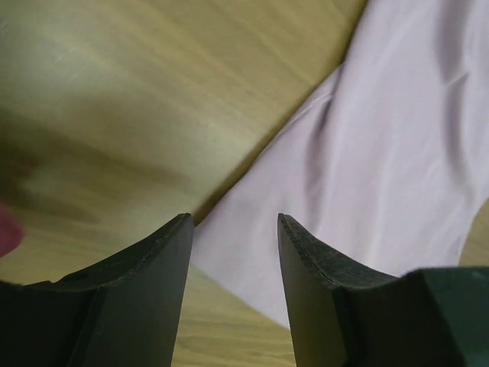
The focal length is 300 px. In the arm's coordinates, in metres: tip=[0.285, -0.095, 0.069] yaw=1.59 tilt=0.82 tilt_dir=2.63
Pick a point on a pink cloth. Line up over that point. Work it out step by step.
Pink cloth: pixel (377, 164)
Where the gripper would land: (195, 196)
Offset right in the picture ≈ 0.176 m
Offset up in the picture ≈ 0.009 m
Picture right, in the arm's axes = (cos(yaw), sin(yaw)) = (cos(1.59), sin(1.59)) = (-0.019, 1.000)
Picture up, in the arm's axes = (-sin(yaw), cos(yaw)) = (-1.000, -0.019)
Move = offset right × picture right + offset up × picture up = 0.176 × (-0.019, 1.000) + 0.009 × (-1.000, -0.019) = (-0.012, 0.176) m
New position = tip + move = (0.285, -0.095) + (-0.012, 0.176) = (0.273, 0.081) m
Distance to move = √((-0.012)² + 0.176²) = 0.176 m
Already lined up (within 0.02 m)? 0.176 ≥ 0.02, so no
